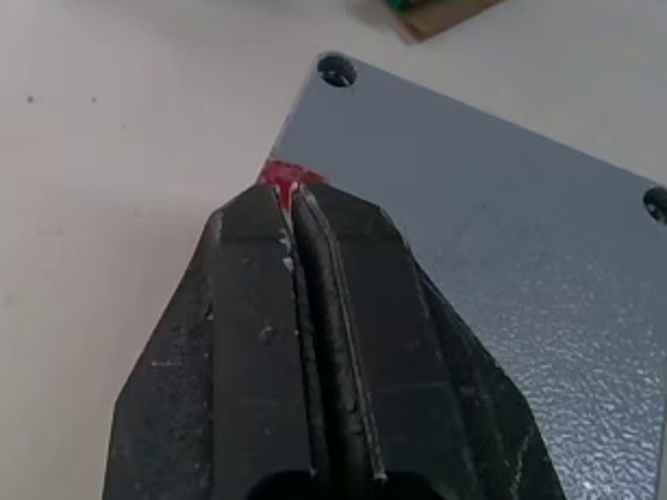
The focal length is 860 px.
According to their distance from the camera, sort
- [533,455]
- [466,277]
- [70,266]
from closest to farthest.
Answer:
1. [533,455]
2. [466,277]
3. [70,266]

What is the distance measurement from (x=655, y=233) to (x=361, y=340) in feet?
0.335

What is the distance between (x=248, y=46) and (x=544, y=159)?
0.097 meters

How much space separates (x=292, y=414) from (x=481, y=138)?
102 millimetres

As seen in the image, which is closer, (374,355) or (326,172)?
(374,355)

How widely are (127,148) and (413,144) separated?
80 millimetres

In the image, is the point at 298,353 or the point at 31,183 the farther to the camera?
the point at 31,183

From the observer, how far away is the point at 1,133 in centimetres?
19.4

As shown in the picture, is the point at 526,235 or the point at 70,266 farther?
the point at 70,266

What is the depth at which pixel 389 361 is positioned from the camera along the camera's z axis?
0.221 feet

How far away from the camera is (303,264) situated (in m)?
0.080

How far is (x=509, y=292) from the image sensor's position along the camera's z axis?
0.142 metres

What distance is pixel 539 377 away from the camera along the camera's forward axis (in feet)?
0.451

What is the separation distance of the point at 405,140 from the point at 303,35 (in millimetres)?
91

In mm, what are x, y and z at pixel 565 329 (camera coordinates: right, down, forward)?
(36, 12, 142)

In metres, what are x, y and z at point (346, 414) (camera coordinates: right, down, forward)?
(0.001, 0.012, 0.066)

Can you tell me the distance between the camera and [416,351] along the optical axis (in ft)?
0.226

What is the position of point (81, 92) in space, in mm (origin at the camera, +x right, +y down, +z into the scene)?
(-62, -39, 204)

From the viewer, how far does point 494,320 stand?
14.0 cm

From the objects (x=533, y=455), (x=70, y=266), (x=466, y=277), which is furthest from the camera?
(x=70, y=266)

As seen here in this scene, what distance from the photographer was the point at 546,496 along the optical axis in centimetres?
6.4

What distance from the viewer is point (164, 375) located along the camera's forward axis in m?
0.068

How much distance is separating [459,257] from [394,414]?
8.1cm
